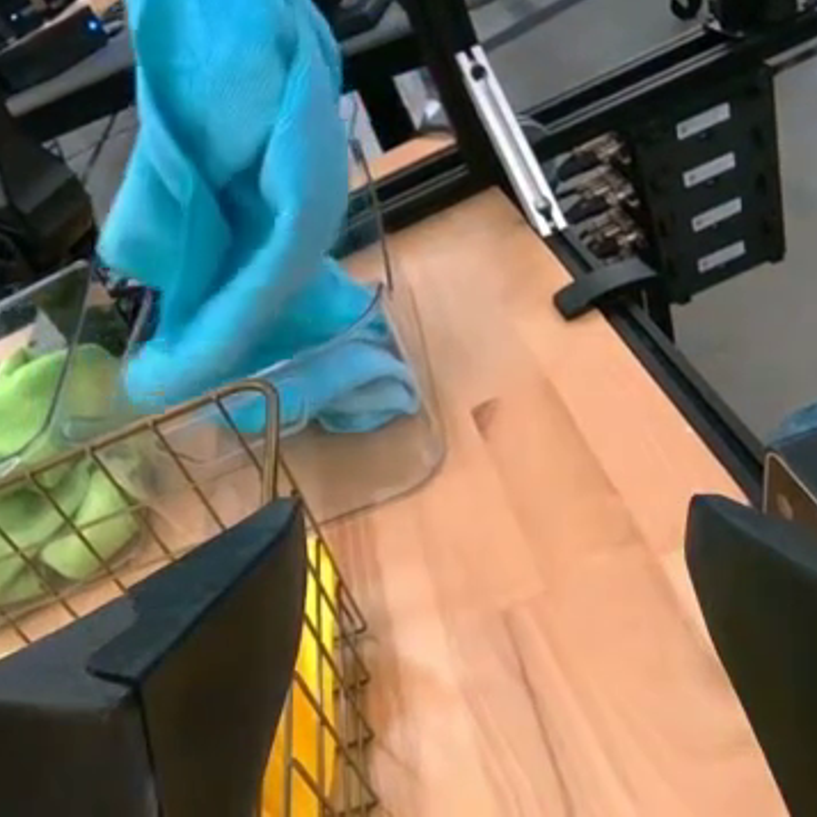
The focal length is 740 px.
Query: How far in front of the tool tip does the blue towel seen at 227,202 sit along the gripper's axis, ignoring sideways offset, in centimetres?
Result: About 27.4 centimetres.
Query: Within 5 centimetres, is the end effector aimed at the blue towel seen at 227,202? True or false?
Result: False.
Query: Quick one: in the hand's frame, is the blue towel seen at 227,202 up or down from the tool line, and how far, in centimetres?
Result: 2.9 centimetres up.
